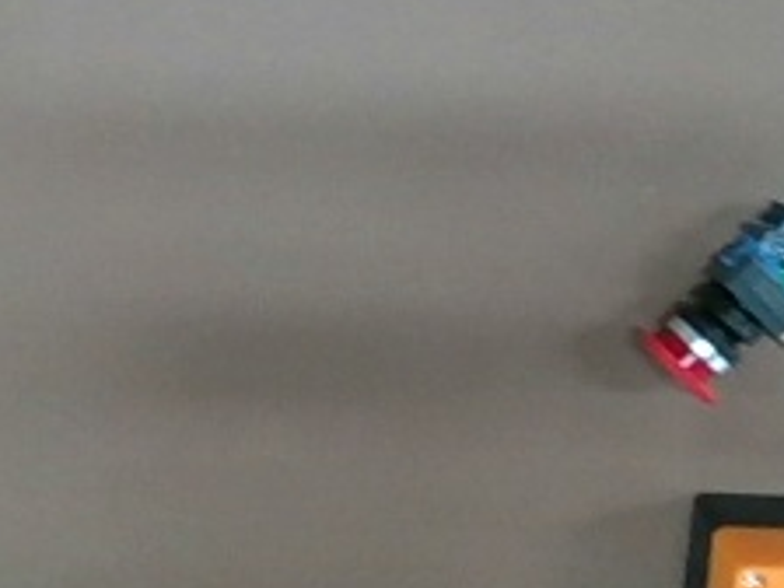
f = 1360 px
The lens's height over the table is 20.6 inches.
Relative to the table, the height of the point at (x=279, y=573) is 0.0 inches.
